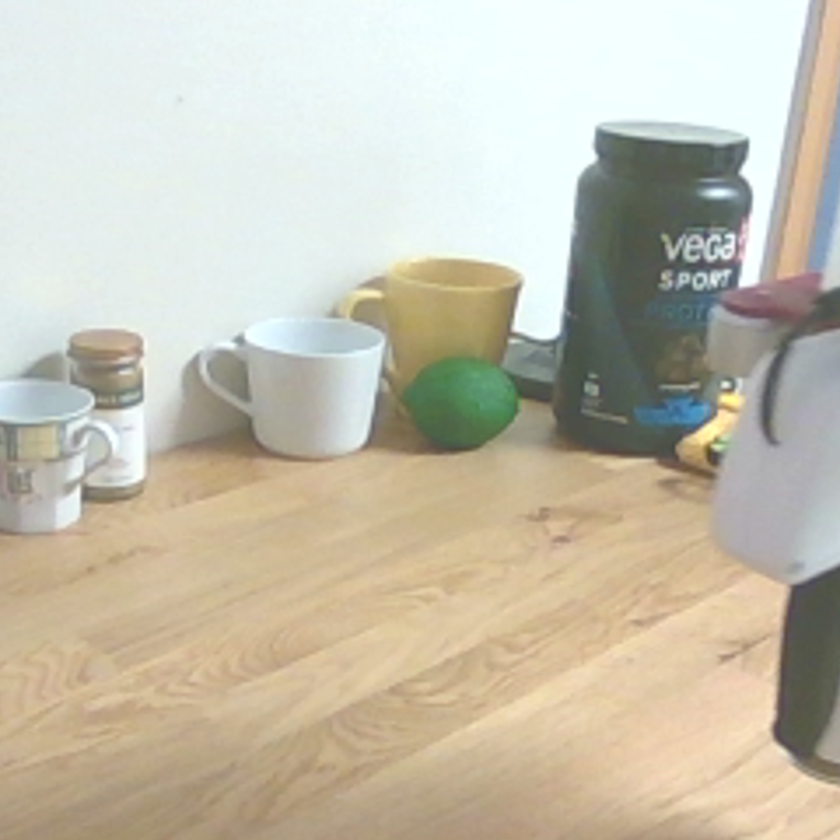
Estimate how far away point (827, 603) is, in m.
0.517
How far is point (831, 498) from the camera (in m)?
0.458
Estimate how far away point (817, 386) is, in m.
0.437
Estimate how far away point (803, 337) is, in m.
0.436
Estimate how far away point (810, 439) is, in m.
0.439
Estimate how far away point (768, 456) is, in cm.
45.1
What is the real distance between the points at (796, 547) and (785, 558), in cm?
0.5
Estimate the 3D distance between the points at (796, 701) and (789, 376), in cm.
16.7
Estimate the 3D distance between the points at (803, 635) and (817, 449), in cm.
11.7
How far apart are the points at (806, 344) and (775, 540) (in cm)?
6.5
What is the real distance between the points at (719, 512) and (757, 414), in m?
0.037
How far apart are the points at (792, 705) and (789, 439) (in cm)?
15.2
